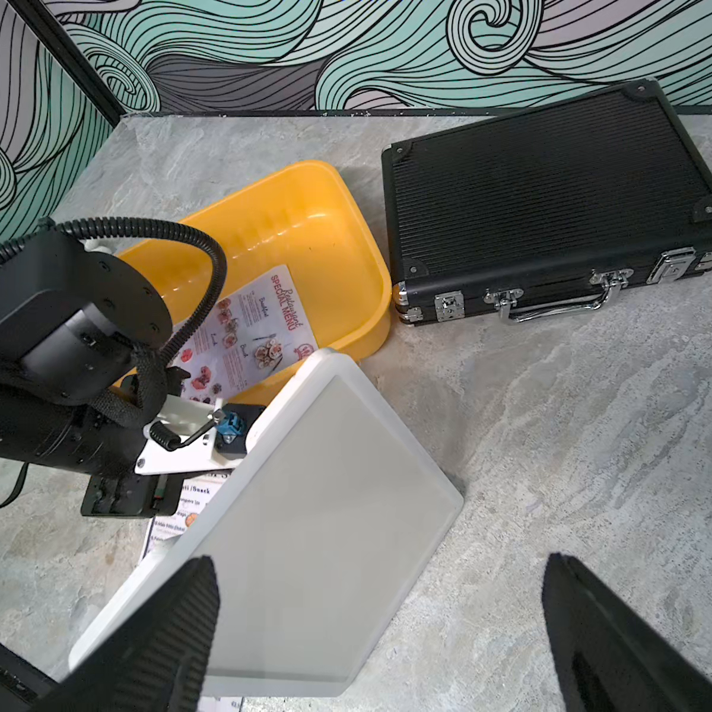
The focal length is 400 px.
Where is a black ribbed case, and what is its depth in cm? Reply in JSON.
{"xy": [536, 199], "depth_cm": 38.6}
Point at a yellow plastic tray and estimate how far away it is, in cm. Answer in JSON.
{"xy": [291, 221], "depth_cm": 51.3}
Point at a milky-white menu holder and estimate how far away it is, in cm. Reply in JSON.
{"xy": [327, 520], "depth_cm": 23.2}
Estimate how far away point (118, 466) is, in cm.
27.4
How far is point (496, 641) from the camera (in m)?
0.299
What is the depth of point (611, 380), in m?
0.361
